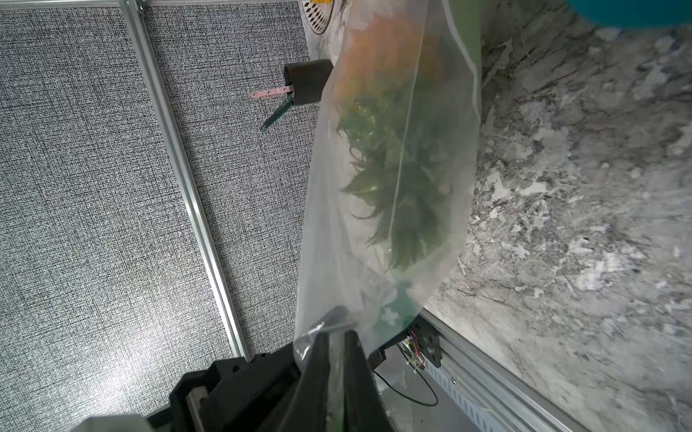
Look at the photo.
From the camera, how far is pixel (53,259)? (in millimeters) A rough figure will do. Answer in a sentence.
The distance from the camera to pixel (53,259) comes out to 572 mm.
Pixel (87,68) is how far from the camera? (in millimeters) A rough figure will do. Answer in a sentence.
The estimated depth of pixel (87,68) from the camera is 560 mm.
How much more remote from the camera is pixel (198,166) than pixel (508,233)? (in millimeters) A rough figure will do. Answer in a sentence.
With pixel (508,233) set to zero depth, pixel (198,166) sits at 411 mm.
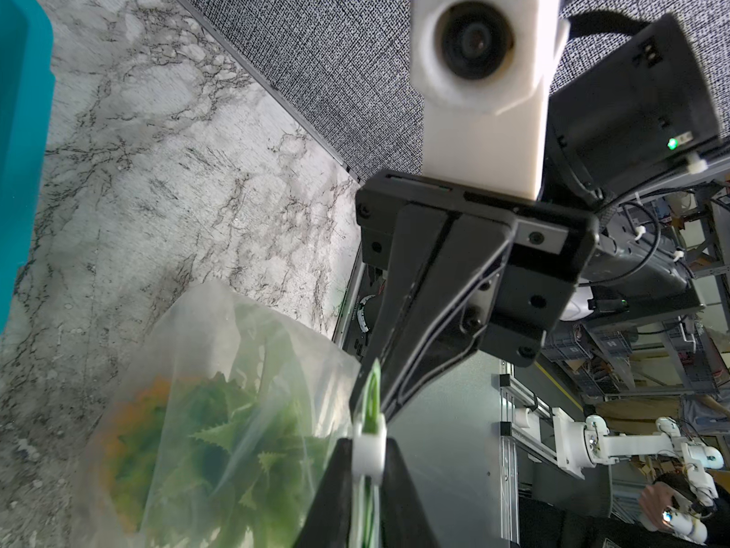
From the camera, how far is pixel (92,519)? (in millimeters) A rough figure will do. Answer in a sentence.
The distance from the camera to pixel (92,519) comes out to 240 mm.
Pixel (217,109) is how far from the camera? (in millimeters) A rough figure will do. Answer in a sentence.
The estimated depth of pixel (217,109) from the camera is 420 mm.
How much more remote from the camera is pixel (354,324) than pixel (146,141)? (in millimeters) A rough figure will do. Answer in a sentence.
With pixel (146,141) set to zero depth, pixel (354,324) sits at 130 mm.
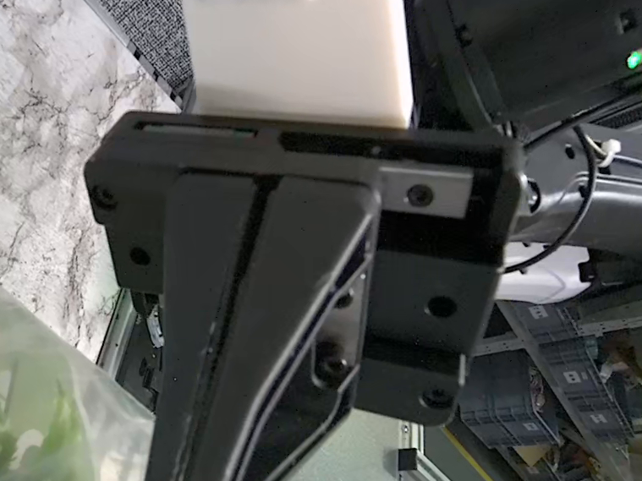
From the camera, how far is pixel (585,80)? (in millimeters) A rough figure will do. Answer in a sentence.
The distance from the camera to pixel (585,80) comes out to 195 mm.
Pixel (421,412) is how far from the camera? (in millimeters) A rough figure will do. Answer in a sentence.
The estimated depth of pixel (421,412) from the camera is 153 mm.
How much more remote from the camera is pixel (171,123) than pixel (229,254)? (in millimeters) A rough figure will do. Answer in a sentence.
With pixel (229,254) set to zero depth, pixel (171,123) sits at 24 mm.
